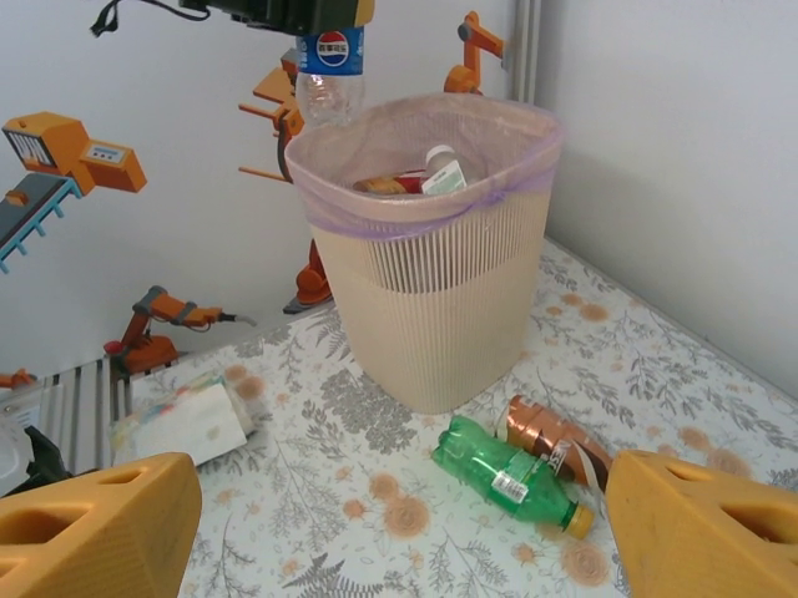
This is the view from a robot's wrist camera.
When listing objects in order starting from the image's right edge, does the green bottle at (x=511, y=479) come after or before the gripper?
before

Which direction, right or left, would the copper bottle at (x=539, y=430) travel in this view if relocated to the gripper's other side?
left

